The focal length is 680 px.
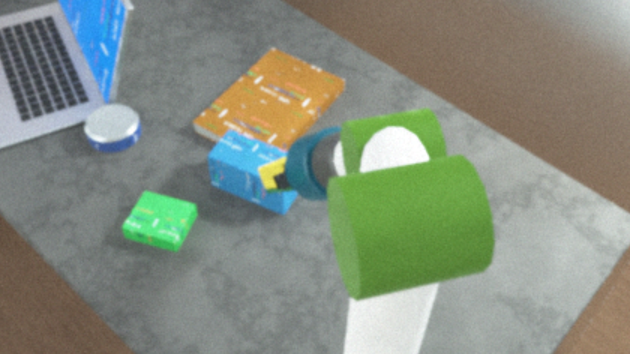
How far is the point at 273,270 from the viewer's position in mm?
1006

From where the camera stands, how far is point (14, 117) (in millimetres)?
1174

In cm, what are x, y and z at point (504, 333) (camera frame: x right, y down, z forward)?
(26.5, 21.7, 94.4)

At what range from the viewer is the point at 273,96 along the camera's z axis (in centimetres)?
119.7

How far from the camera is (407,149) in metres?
0.53

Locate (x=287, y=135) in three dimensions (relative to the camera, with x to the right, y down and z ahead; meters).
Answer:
(-0.044, -0.070, 1.140)

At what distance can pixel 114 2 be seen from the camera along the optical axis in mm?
1100

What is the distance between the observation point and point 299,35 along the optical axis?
134.1 centimetres

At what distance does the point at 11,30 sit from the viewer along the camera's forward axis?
1.31 m

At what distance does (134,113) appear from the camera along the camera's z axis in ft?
3.78

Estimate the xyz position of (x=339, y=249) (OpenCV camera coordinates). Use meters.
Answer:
(0.017, 0.047, 0.446)

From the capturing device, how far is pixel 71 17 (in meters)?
1.30
